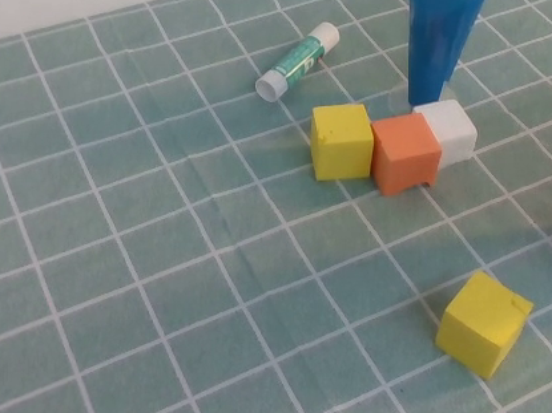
Query: How far is the spot at (x=351, y=361) from the spot at (x=144, y=13) (inches)? Digits only.
Result: 13.4
Query: Relative to the spot at (x=351, y=361), how far back does the spot at (x=287, y=157) sit (inches)? Digits only.
Result: 3.9
Query: How much more distant than the spot at (x=166, y=307) is the spot at (x=144, y=13) (inches)? Digits only.
Result: 6.8
Query: As seen in the photo, which lies farther from the camera: the spot at (x=252, y=194) or the spot at (x=306, y=11)?
Result: spot at (x=306, y=11)
Query: From where this photo was taken, how far away is the spot at (x=447, y=60) (inches)? Digits only.
Result: 20.8
